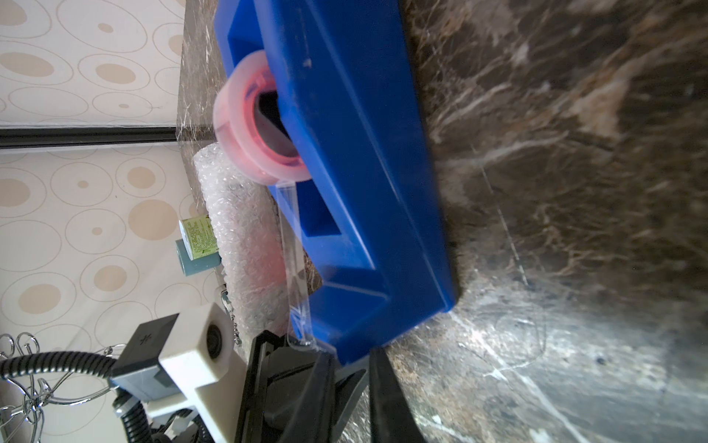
the bubble wrap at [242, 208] left/right from fingers: 111 millimetres to the left
fingertip approach distance the bubble wrap: 161 millimetres
